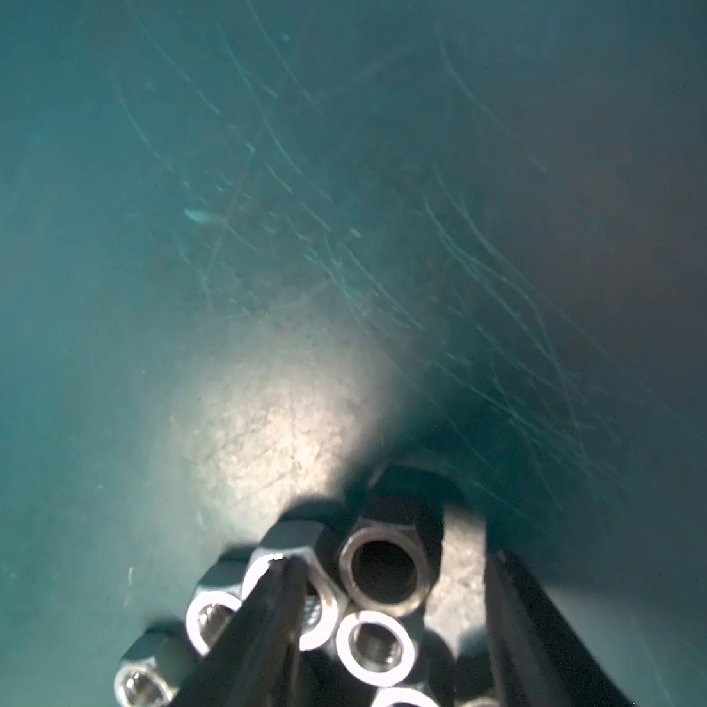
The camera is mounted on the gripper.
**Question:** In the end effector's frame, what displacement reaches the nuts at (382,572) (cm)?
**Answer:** left by 0.0, up by 0.4 and forward by 0.3

